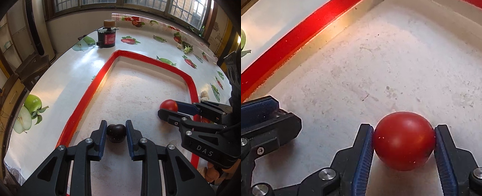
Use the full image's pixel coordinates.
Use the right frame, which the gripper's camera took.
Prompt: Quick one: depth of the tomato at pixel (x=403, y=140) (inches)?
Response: About 4.2in

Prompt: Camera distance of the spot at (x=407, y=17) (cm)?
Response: About 18.6cm

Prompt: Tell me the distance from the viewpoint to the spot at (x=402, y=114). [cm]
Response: About 11.6cm

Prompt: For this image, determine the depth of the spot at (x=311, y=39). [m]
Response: About 0.200m

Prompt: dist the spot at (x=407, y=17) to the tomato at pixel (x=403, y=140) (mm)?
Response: About 122mm

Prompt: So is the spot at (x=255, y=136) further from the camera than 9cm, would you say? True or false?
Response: True

